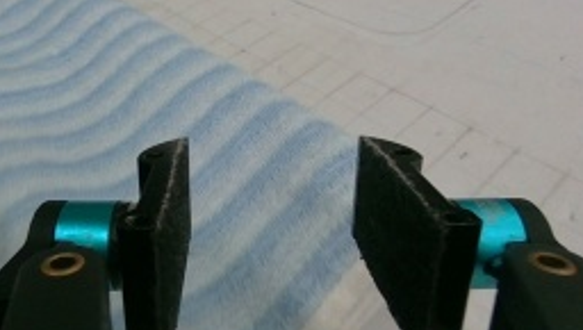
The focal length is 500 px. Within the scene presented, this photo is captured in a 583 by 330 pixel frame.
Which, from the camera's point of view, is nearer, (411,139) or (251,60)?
(411,139)

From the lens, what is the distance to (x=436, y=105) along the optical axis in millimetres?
230

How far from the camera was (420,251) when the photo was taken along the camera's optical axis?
0.268ft

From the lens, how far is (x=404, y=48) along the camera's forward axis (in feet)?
0.855

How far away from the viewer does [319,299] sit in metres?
0.163

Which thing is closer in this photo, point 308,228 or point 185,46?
point 308,228

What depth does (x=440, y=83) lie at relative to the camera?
0.242 metres

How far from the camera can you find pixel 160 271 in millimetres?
74

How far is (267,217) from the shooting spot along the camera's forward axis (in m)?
0.181

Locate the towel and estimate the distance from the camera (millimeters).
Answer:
[83,128], 213 millimeters

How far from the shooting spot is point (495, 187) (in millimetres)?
198

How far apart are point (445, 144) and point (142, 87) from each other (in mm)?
136

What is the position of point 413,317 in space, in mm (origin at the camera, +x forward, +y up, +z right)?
(85, -25, 20)

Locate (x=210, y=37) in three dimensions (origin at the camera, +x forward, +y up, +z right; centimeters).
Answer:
(27.1, 7.1, -4.5)

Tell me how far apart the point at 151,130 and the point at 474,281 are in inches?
6.31

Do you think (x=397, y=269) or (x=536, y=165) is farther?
(x=536, y=165)

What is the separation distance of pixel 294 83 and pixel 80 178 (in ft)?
0.359

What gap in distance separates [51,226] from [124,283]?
0.051ft
